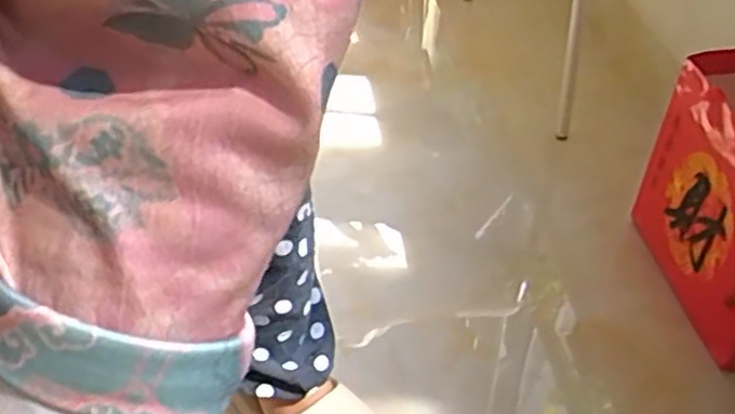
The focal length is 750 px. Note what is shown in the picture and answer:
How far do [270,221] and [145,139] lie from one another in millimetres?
41

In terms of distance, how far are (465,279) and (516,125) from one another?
13.71 inches

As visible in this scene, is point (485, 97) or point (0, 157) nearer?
point (0, 157)

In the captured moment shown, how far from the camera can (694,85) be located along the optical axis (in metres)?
0.864

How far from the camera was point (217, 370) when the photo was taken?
214mm

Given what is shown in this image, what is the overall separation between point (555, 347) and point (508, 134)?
3.106 ft

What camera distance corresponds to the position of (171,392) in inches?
8.06

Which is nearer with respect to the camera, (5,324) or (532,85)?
(5,324)

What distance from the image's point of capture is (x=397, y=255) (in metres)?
0.976

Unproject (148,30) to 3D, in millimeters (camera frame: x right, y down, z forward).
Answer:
(-57, -46, 201)

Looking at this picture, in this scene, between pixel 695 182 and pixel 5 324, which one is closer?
pixel 5 324

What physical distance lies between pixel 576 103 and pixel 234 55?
1036mm

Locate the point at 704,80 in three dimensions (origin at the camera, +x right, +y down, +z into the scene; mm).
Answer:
(377, -141, 846)

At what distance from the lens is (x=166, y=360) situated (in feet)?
0.655

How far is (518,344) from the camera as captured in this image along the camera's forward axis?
271.3 centimetres

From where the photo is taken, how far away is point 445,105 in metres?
1.769

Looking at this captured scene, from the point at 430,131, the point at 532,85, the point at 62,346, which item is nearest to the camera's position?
the point at 62,346

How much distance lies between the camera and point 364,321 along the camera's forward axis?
0.914 m

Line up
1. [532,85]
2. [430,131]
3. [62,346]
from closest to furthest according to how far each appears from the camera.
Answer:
[62,346], [532,85], [430,131]

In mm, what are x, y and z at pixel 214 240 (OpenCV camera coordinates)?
(-42, 9, 205)

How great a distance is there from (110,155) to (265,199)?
0.042 m

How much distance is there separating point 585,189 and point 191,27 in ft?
3.399

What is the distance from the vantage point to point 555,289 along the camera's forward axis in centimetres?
212.2
